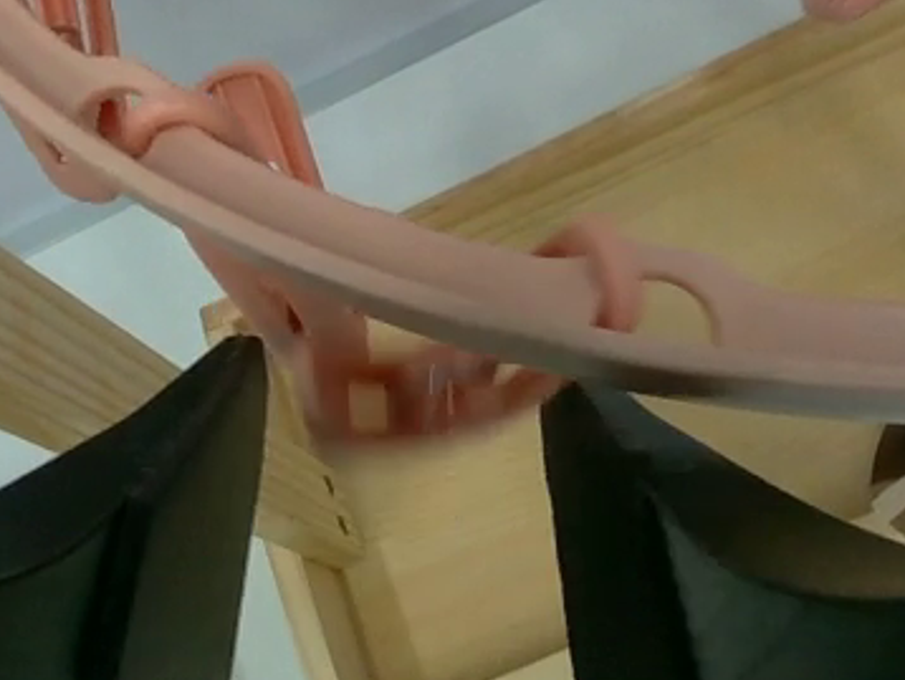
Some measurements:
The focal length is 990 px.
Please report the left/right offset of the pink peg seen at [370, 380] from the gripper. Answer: 0.003m to the left
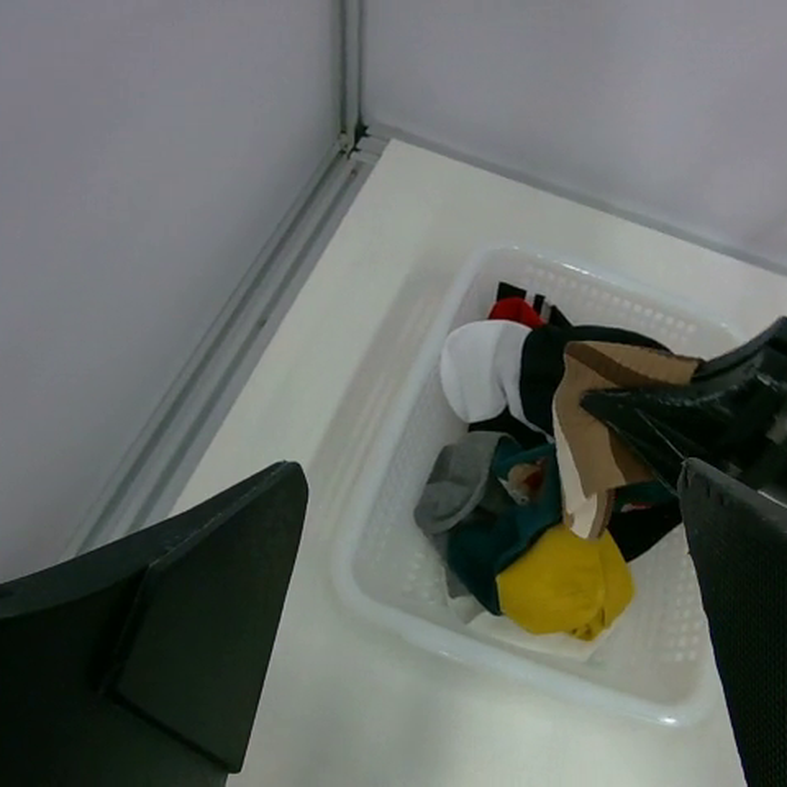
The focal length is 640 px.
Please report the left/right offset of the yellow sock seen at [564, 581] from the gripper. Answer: 0.057m to the right
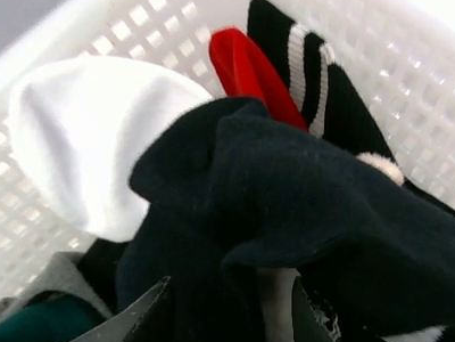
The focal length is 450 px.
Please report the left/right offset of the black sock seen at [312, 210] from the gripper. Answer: 0.021m to the right
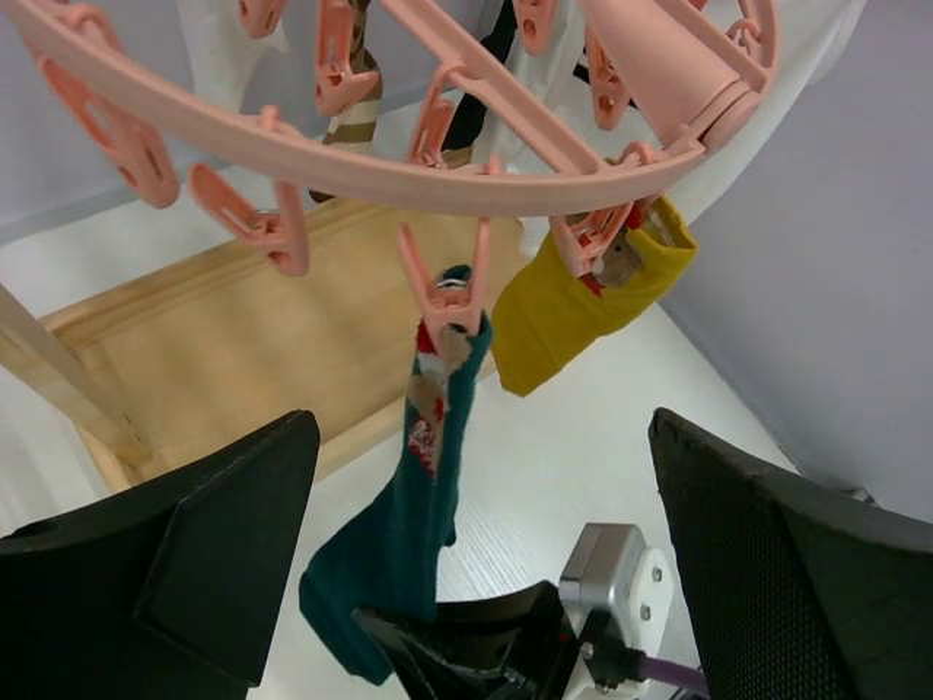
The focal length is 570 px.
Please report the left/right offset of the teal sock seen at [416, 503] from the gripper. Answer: 0.028m to the left
